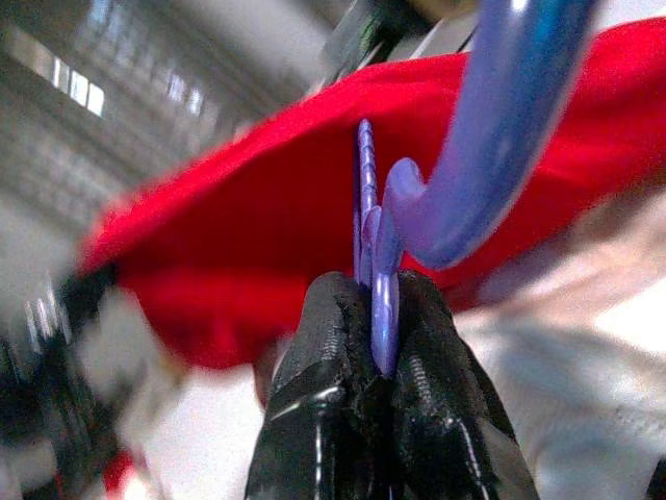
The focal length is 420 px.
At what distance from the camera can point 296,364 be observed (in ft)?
0.20

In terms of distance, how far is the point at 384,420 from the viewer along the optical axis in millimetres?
61

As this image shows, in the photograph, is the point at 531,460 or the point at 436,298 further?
the point at 531,460

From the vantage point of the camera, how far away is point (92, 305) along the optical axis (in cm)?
23.0

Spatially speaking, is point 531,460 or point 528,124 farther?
point 531,460

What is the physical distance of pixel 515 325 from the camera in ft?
0.64

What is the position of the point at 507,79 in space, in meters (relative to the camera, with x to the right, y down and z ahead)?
(0.016, -0.015, 0.037)

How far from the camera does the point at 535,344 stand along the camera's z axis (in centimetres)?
18.2

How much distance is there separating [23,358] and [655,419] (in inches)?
10.98

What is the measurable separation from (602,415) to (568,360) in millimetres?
22

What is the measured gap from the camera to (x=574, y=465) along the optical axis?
160 millimetres

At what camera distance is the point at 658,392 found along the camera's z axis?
13.7cm

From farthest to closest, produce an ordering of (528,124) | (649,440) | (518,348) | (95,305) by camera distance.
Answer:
(95,305), (518,348), (649,440), (528,124)

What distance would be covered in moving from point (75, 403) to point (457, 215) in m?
0.26

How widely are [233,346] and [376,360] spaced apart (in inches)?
8.88

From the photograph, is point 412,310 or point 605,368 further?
point 605,368

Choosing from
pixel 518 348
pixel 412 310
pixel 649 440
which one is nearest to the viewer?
pixel 412 310

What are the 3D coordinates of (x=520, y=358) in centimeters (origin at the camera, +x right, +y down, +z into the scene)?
(8.5, 5.0, 18.7)

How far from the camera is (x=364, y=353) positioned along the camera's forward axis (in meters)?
0.06

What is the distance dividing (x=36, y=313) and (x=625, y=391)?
267mm

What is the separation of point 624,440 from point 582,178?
0.10 meters

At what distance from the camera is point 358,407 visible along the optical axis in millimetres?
57

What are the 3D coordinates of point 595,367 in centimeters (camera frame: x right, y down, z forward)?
(9.8, 4.5, 15.5)
